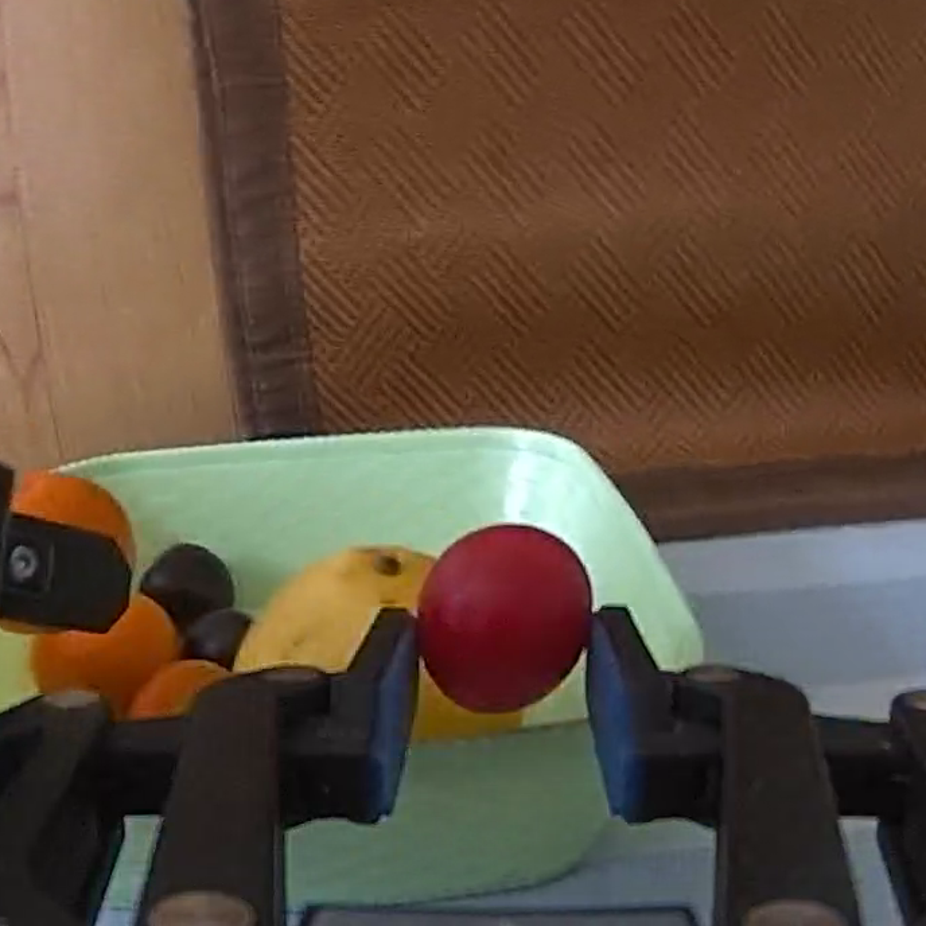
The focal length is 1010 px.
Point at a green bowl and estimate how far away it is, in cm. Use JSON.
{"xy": [508, 809], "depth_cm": 17.1}
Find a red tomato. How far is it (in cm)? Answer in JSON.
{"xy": [508, 602], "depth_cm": 13.4}
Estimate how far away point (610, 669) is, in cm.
11.2
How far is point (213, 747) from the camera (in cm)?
7.9
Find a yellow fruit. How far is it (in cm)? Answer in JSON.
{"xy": [329, 609], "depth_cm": 19.7}
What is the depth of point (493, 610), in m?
0.133
